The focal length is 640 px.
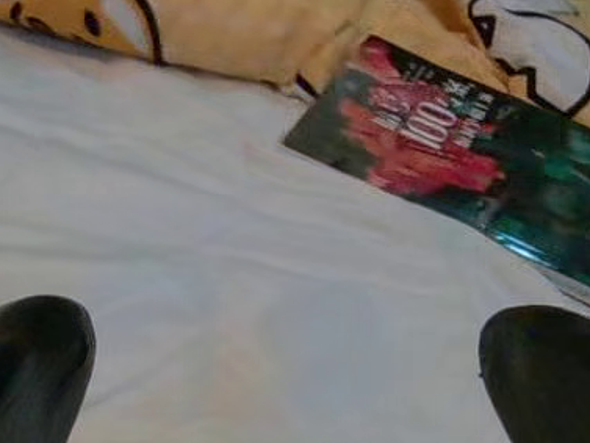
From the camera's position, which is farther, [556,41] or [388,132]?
[556,41]

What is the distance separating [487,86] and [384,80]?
7.3 centimetres

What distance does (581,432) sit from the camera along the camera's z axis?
0.079m

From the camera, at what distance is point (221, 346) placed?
22.7cm

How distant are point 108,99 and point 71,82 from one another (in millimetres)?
27

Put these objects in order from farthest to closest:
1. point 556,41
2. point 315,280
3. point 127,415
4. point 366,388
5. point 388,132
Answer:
point 556,41 → point 388,132 → point 315,280 → point 366,388 → point 127,415

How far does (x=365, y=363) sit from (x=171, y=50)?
0.251m

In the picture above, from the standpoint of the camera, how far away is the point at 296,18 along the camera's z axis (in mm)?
417

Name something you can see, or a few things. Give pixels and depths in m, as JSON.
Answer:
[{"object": "book", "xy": [487, 162], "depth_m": 0.378}]

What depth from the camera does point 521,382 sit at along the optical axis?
0.309 ft

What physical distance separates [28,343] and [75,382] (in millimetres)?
18

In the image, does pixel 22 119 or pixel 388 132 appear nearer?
pixel 22 119

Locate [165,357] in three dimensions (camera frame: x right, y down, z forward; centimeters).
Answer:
(-4.5, 4.7, 21.6)

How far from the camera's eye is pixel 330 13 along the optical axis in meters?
0.428

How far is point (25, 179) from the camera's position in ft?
0.915

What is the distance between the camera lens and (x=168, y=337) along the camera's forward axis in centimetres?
22.4

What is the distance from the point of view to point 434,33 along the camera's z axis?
1.519 ft

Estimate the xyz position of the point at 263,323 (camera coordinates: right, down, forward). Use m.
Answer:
(-0.012, 0.039, 0.243)
